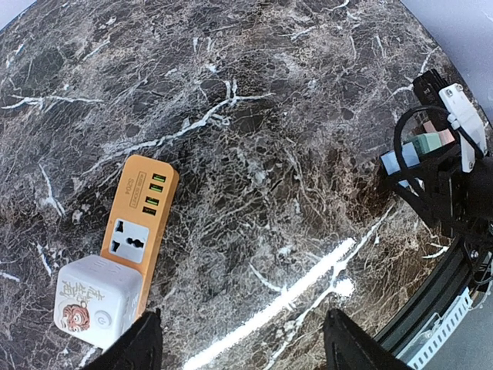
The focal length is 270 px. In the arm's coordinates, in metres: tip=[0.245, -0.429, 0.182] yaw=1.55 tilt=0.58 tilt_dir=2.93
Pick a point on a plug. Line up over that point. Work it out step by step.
Plug: at (148, 184)
Going straight down, the gripper lands at: (224, 265)
Offset right in the picture ~ -0.070 m
Offset up in the picture ~ 0.077 m
Picture right, in the arm's axes = (cos(yaw), sin(yaw)) = (cos(1.55), sin(1.55)) = (0.021, 1.000)
Picture up, in the arm's axes = (-sin(yaw), cos(yaw)) = (-1.000, 0.021)
Move = offset right * picture right + offset up * picture up = -0.070 * (0.021, 1.000) + 0.077 * (-1.000, 0.021) = (-0.078, -0.068) m
Target = tip + move = (0.245, -0.429) + (-0.078, -0.068) = (0.167, -0.497) m
Distance to move = sqrt((-0.078)**2 + (-0.068)**2) = 0.103 m
Already lined up (within 0.02 m)? 0.103 >= 0.02, so no
